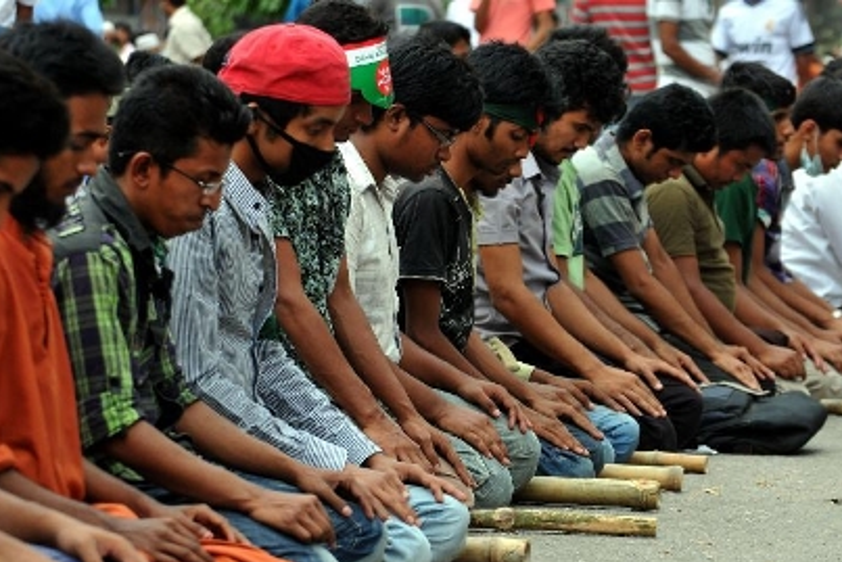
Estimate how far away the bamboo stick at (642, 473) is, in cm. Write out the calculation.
Edge pixels: (602, 469), (683, 481)
True size ≈ 30.4 cm
Size in pixels = √((683 − 602)² + (481 − 469)²) = 82 px
Focal length ≈ 2270 px
Distance = focal length × true size / size in pixels = 2270 × 30.4 / 82 = 841.6 cm
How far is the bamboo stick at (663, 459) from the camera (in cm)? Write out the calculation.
Edge pixels: (630, 456), (708, 465)
True size ≈ 30.6 cm
Size in pixels = √((708 − 630)² + (465 − 456)²) = 79 px
Distance = focal length × true size / size in pixels = 2270 × 30.6 / 79 = 879.3 cm
